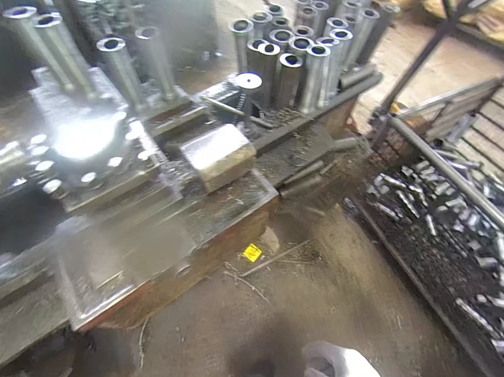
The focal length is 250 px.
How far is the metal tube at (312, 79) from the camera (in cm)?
70.6
